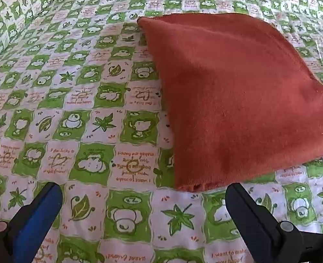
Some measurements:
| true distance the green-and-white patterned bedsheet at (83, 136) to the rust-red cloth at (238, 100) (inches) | 6.9 |
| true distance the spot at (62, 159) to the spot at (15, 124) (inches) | 4.5 |
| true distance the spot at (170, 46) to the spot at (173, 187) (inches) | 6.8 |
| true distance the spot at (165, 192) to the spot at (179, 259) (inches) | 2.5 |
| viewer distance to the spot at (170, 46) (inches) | 9.5 |
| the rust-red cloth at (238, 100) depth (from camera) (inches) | 7.3 |
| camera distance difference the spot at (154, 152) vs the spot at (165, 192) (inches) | 1.1 |
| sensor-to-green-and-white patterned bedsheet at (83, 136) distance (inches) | 8.7 |
